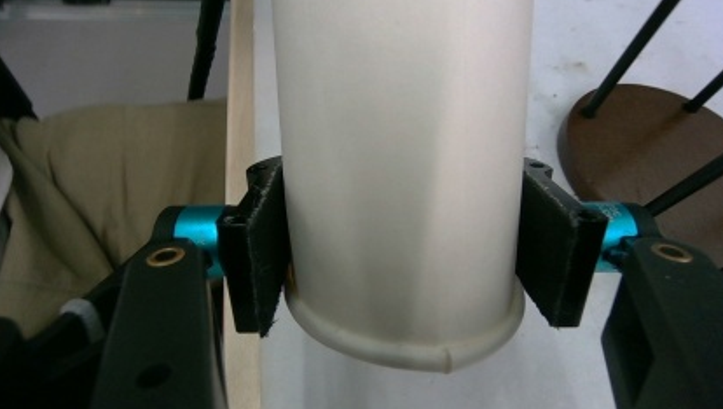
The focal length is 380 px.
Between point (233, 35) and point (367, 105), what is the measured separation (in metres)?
0.217

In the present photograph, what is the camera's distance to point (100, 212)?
28.3cm

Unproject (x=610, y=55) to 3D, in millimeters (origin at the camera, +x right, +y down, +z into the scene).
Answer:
(172, -103, 258)

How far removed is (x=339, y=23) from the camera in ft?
0.217

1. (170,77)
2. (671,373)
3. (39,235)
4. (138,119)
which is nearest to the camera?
(671,373)

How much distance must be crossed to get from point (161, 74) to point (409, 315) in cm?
142.1

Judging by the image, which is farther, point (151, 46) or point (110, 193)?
point (151, 46)

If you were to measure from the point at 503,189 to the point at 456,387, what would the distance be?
99mm

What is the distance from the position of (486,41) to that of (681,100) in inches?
8.99

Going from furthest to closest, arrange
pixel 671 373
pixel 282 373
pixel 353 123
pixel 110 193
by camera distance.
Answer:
1. pixel 110 193
2. pixel 282 373
3. pixel 353 123
4. pixel 671 373

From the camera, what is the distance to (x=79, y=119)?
0.307 m

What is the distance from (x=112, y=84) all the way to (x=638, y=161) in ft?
4.686

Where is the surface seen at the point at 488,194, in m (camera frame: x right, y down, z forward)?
(0.026, -0.002, 0.077)

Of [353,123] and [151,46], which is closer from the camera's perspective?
[353,123]

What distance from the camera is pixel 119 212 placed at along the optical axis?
287mm

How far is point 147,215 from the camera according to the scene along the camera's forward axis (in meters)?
0.292

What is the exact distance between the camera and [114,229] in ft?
0.932

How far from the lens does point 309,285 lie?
3.42 inches

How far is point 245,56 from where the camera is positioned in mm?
236

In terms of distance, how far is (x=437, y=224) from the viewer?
0.246 feet

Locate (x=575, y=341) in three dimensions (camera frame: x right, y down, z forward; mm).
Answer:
(89, 57, 156)

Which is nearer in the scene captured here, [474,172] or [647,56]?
[474,172]

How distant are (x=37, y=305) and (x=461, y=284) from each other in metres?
0.261
